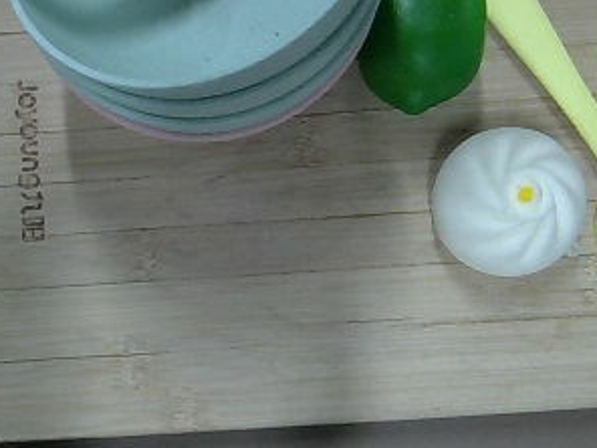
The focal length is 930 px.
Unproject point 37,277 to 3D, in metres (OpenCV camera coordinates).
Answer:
(-0.110, 0.023, 0.386)

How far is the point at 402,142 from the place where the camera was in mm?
402

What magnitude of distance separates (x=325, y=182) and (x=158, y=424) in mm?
123

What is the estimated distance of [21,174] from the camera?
39.0cm

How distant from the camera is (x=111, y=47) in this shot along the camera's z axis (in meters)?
0.33

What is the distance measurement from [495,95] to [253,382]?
158 mm

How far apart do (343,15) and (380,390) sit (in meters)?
0.17

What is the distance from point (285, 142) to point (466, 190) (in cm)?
7.9

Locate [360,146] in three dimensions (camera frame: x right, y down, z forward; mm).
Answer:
(26, -33, 401)

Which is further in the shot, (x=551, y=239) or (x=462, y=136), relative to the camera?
(x=462, y=136)

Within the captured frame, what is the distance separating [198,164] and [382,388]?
0.12 m

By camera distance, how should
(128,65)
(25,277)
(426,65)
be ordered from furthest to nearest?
1. (25,277)
2. (426,65)
3. (128,65)

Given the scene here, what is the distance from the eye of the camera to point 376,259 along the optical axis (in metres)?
0.40

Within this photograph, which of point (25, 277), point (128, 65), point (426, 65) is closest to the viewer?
point (128, 65)

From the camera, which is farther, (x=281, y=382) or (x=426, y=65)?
(x=281, y=382)

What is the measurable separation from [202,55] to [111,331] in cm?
12.3

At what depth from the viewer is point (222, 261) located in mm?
391

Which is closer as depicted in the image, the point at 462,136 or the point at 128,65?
the point at 128,65

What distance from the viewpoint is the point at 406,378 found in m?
0.39

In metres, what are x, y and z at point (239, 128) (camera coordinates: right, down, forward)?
(-0.021, -0.033, 0.324)

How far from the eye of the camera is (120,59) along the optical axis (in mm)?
332

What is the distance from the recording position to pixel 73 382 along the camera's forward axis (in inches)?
15.02

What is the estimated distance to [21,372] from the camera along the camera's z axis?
381mm
